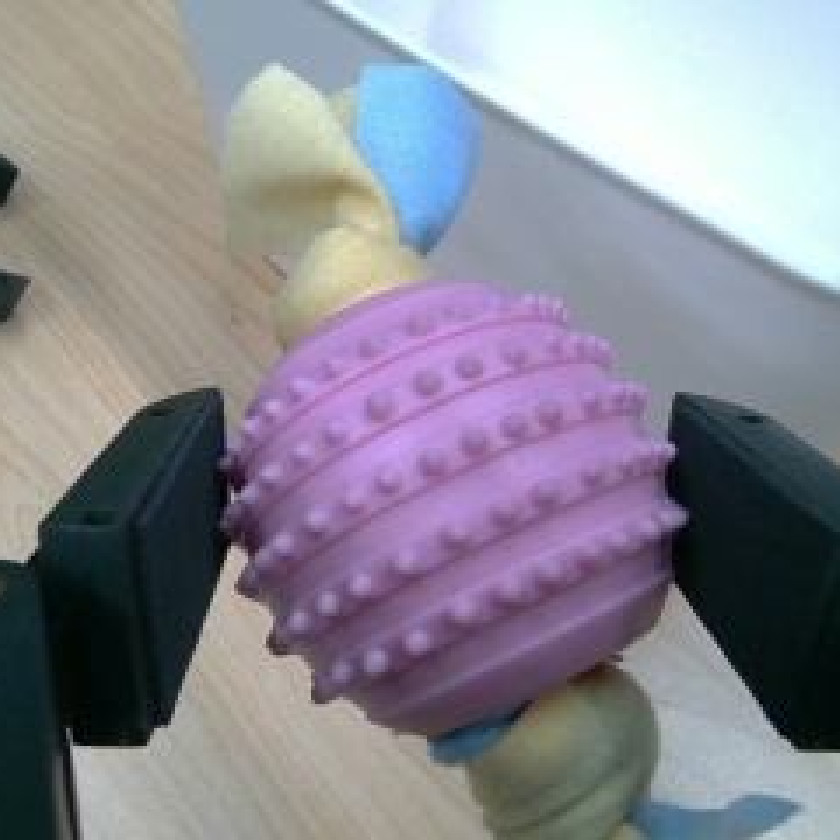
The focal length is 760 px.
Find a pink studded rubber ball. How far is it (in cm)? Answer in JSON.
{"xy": [453, 516], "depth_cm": 7.7}
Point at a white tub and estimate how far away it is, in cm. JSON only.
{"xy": [796, 180], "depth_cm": 29.8}
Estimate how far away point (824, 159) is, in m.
0.29
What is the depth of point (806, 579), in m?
0.07
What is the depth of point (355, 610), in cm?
8.1
